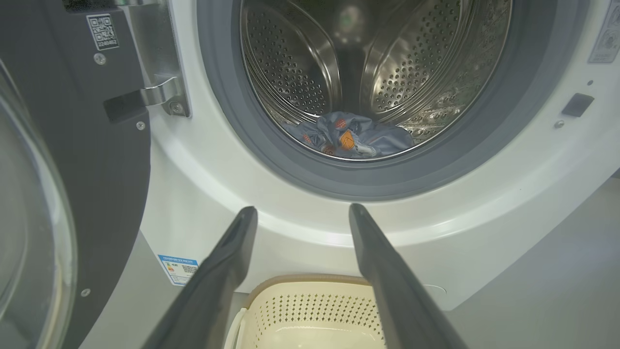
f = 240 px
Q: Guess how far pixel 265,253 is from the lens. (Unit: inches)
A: 13.7 in.
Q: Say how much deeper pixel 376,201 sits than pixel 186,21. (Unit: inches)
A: 4.9 in.
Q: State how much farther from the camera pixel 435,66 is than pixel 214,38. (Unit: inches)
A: 11.6 in.
